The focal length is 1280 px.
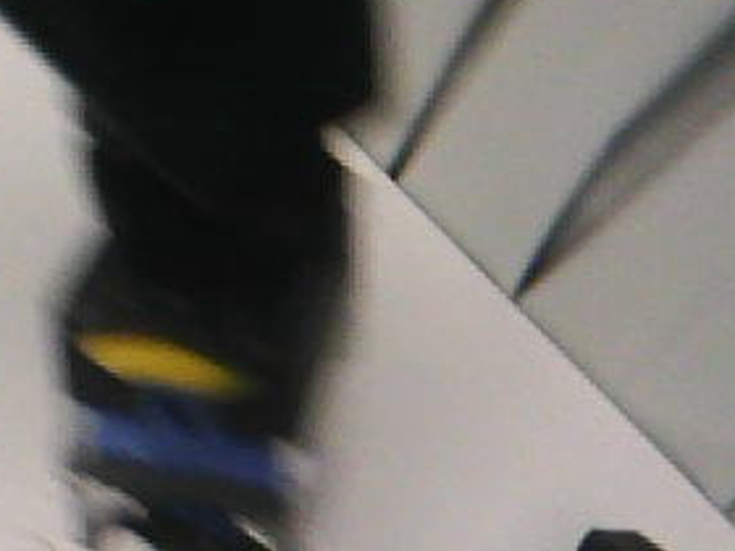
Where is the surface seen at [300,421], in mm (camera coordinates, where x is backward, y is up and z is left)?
(-151, -17, 8)

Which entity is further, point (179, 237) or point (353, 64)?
point (179, 237)

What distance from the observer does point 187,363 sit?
0.144m

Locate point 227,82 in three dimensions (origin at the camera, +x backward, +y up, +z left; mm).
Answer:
(-108, 16, 12)

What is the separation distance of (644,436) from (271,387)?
1.468 ft

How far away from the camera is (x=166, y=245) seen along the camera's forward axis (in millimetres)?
139

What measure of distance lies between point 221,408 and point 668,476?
1.462ft

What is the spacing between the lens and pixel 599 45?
0.478 metres

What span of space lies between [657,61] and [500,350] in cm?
15.0

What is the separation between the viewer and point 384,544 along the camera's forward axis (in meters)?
0.479

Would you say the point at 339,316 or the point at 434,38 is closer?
the point at 339,316

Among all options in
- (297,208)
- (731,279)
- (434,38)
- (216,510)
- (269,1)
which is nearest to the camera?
(269,1)

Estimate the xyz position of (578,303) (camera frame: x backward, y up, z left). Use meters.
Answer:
(-0.559, -0.012, -0.090)

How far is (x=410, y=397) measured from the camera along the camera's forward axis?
1.722 ft

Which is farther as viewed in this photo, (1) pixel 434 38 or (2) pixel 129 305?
(1) pixel 434 38

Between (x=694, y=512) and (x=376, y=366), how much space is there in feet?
0.498

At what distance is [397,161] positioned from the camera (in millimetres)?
595

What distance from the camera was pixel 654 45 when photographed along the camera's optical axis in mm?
463

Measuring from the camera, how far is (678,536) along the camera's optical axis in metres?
0.546

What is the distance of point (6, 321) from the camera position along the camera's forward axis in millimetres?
458

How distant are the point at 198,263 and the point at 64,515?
0.308 metres

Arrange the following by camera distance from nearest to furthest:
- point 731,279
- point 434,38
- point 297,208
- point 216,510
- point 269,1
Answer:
point 269,1 → point 297,208 → point 216,510 → point 731,279 → point 434,38

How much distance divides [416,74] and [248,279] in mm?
426
